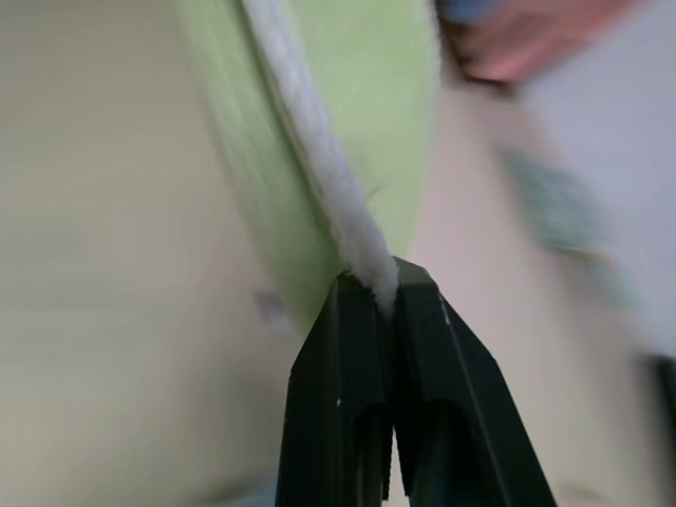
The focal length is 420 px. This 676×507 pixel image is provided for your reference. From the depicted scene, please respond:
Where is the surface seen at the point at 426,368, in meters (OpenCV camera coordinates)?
(0.014, 0.017, 0.063)

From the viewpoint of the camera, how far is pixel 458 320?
0.234 ft

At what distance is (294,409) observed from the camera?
2.42 inches

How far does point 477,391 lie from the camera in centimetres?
6.2

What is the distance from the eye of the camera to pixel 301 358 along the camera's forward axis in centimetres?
6.7

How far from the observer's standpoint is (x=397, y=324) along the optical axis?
71 millimetres

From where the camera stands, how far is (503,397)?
2.46 inches

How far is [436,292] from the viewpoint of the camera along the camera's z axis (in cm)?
7.3

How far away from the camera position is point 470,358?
0.067 meters

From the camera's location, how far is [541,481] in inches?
2.13
